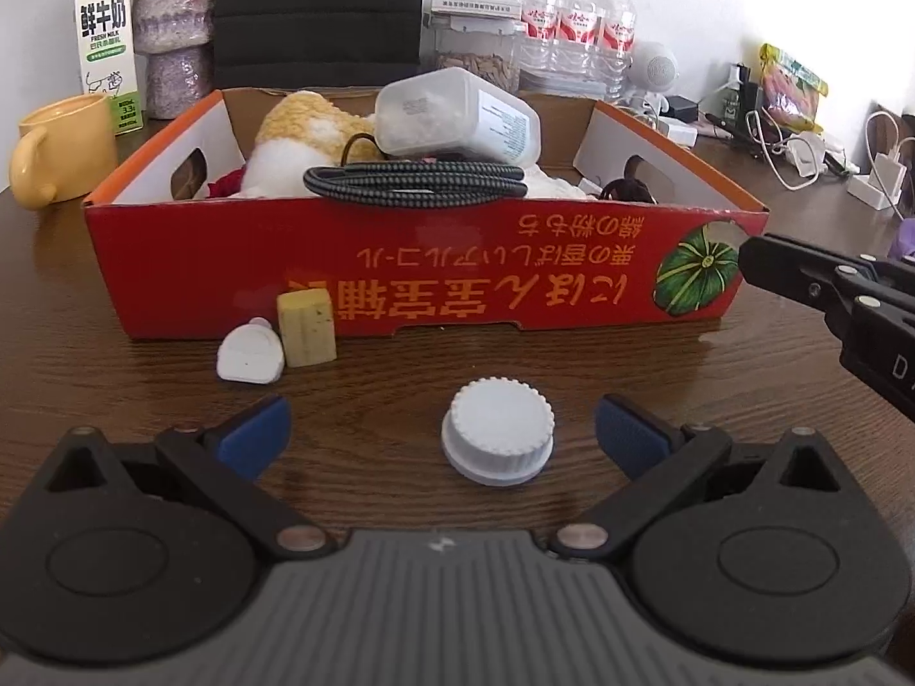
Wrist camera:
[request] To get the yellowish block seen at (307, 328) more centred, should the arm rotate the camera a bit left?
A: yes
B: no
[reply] A: yes
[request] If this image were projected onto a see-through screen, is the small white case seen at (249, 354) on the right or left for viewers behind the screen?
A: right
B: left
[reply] A: right
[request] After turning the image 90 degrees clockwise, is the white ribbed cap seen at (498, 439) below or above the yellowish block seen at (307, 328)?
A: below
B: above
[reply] A: below
